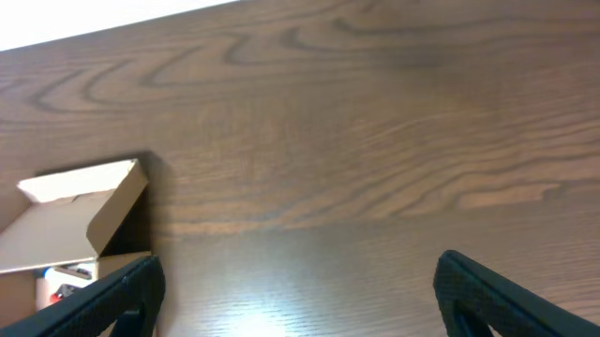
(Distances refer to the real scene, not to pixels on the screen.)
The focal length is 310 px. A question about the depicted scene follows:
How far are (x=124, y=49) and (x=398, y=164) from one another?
17.97 inches

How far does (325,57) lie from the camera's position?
0.428 m

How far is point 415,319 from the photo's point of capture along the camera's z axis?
14.20 inches

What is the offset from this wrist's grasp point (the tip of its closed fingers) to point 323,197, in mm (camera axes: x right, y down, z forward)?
(35, 4, 305)

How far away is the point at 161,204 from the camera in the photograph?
43.4 centimetres

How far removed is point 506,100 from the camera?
0.382m

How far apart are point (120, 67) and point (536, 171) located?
0.603 m

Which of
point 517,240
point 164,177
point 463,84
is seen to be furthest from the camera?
point 164,177

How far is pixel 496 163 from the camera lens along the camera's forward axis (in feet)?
1.222

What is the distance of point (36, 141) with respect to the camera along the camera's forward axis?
0.483 meters

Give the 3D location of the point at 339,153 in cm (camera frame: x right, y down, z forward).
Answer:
(5.7, -1.9, 40.5)

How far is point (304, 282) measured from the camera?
0.387 meters

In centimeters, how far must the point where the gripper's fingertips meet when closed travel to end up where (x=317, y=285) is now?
31.3

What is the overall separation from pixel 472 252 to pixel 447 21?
0.304 meters

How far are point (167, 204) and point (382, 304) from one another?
0.317m

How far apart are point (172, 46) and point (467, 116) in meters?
0.436

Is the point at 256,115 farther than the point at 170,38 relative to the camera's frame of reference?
No

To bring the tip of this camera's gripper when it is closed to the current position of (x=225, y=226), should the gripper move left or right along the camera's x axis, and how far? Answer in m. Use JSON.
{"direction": "left", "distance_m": 0.097}

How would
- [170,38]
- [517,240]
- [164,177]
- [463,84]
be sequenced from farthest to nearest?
[170,38] → [164,177] → [463,84] → [517,240]

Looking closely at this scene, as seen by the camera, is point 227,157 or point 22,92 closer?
point 227,157

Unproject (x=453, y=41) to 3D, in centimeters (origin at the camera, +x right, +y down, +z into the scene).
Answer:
(20.9, -16.8, 40.3)

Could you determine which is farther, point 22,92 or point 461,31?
point 22,92

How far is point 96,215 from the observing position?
1.106ft

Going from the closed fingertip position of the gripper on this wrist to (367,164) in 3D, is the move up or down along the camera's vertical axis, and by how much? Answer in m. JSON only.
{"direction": "up", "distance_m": 0.039}

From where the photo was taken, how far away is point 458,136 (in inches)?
15.13

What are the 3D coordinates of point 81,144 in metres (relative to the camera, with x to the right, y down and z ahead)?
(-0.337, -0.035, 0.470)

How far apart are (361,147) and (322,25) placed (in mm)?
188
